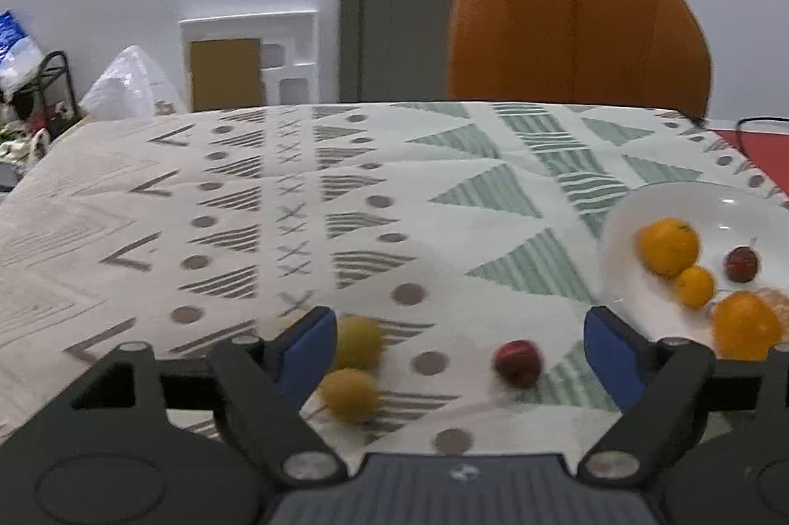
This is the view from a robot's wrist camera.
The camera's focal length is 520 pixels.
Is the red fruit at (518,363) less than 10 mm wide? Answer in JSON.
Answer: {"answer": false}
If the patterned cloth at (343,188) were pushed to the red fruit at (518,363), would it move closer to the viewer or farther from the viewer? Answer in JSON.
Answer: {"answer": "closer"}
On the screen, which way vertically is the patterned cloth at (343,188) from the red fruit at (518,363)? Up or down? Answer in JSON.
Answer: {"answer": "up"}
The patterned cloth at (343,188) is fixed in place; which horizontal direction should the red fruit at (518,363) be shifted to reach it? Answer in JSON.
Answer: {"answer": "left"}
